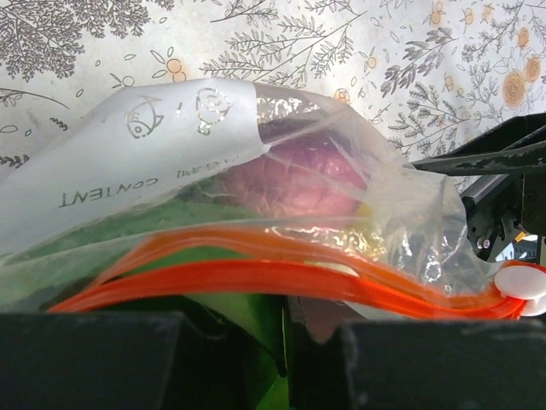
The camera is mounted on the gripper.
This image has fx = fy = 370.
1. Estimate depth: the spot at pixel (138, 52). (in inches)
Looks like 9.2 in.
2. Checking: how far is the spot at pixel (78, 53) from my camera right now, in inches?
Looks like 8.6 in.
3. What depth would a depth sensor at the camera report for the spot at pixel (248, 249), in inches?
Around 3.7 in.
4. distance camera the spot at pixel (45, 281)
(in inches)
The depth is 3.9 in.
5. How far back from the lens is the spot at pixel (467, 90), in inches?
The camera is 14.7 in from the spot at pixel (467, 90).
